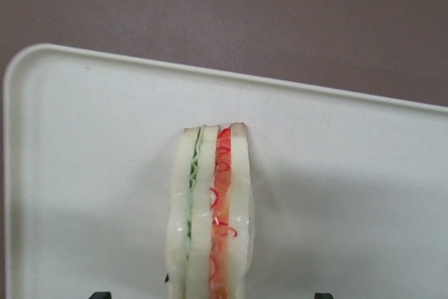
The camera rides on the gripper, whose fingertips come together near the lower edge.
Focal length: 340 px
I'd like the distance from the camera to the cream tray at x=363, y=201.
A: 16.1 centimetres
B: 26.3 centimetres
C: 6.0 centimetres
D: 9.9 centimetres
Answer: B
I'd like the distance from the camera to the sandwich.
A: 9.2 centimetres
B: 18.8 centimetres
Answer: B
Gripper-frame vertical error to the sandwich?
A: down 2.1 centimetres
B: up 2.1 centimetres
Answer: B
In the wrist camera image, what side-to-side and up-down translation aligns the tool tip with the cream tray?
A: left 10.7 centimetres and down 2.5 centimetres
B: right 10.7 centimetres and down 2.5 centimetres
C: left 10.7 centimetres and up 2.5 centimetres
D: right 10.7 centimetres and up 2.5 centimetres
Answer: D
